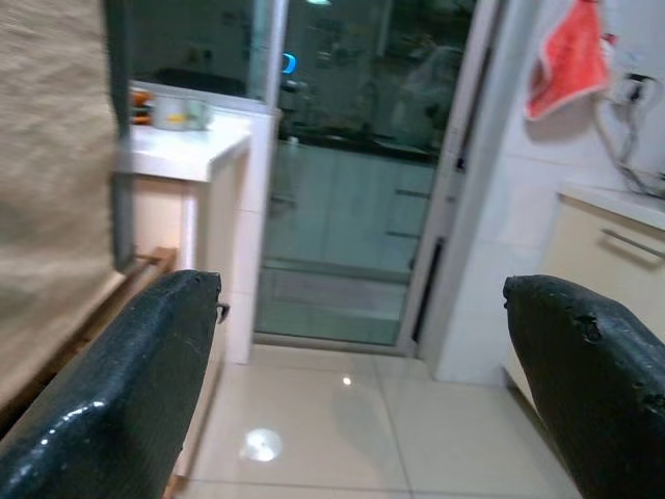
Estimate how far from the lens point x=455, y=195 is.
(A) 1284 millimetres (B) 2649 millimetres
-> A
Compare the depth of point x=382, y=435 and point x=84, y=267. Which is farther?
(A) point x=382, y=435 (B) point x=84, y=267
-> A
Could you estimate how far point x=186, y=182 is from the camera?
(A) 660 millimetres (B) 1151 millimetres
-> A
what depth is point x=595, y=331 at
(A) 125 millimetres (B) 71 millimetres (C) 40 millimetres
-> B
